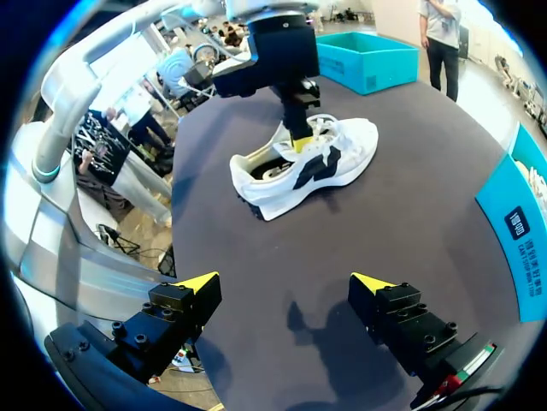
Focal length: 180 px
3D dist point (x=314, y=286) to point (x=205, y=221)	0.270 meters.
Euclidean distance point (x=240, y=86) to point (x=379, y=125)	0.350 meters.
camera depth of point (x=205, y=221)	0.375 meters.
